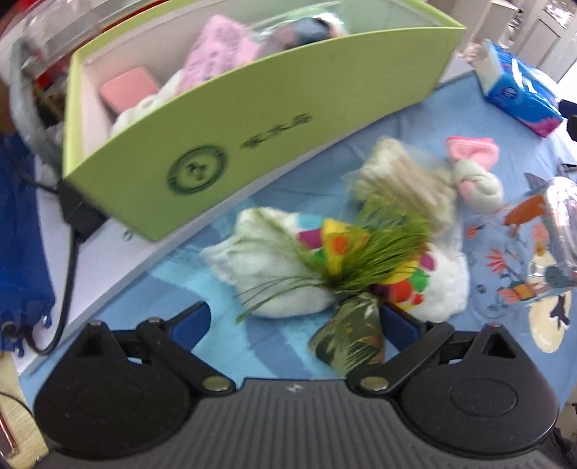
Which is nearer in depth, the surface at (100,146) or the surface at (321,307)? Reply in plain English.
Comparing how far the surface at (100,146) and the surface at (321,307) are from the camera, the nearer is the surface at (100,146).
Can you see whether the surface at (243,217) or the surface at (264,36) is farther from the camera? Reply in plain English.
Between the surface at (264,36) and the surface at (243,217), the one that lies farther from the camera is the surface at (264,36).
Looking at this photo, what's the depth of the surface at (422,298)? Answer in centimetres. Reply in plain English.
The surface at (422,298) sits 13.6 cm from the camera.
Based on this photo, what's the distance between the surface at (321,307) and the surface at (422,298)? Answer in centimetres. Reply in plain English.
Taking depth into account, the surface at (321,307) and the surface at (422,298) are 5.7 cm apart.
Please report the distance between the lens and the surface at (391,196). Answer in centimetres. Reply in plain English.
The estimated depth of the surface at (391,196) from the camera is 15.8 cm.
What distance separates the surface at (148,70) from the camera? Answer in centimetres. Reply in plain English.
In camera coordinates, the surface at (148,70) has a depth of 17.4 cm.
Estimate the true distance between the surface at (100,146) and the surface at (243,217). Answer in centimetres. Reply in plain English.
The direct distance between the surface at (100,146) and the surface at (243,217) works out to 8.1 cm.
